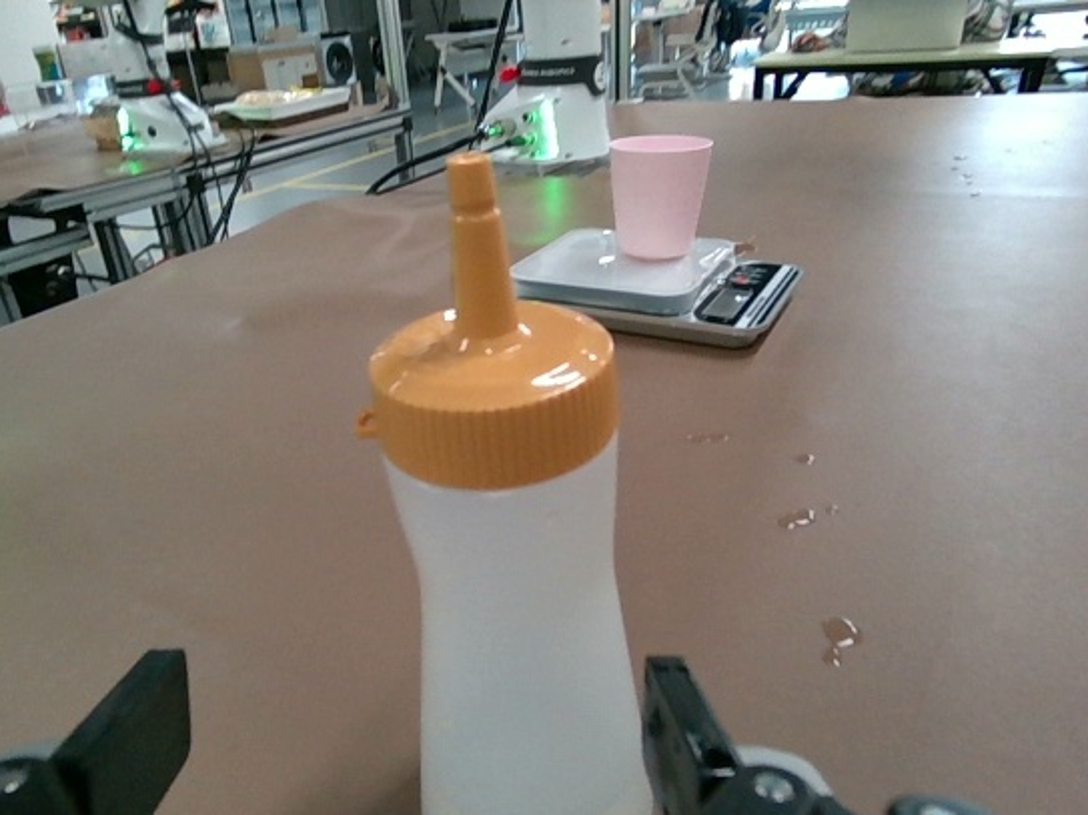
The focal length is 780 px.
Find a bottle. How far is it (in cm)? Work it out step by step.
Location: (509, 585)
Endpoints: (399, 521), (615, 502)
Span in the image = sqrt((615 - 399)^2 + (521 - 502)^2) = 217 px
Real span: about 4.7 cm
Distance from the camera = focal length * real span / span in the image = 780 * 4.7 / 217 = 16.9 cm
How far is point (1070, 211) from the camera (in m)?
0.752
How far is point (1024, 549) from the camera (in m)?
0.327
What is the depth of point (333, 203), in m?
1.027
